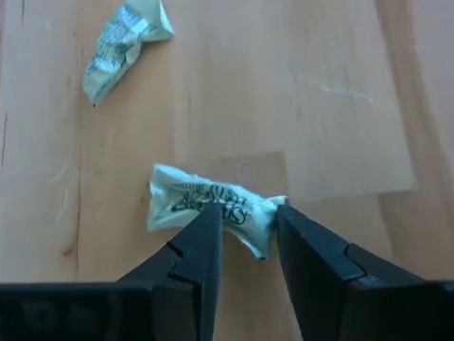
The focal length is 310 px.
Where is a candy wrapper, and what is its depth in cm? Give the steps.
Pixel: (138, 25)
Endpoints: (104, 28), (135, 61)
Apparent size = √((135 − 104)² + (61 − 28)²) = 45 px
Real size ≈ 1.8 cm
Depth = focal length × real size ÷ apparent size = 310 × 1.8 ÷ 45 = 12.4 cm
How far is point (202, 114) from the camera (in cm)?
12.7
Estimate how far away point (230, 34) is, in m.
0.132
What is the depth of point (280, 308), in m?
0.107
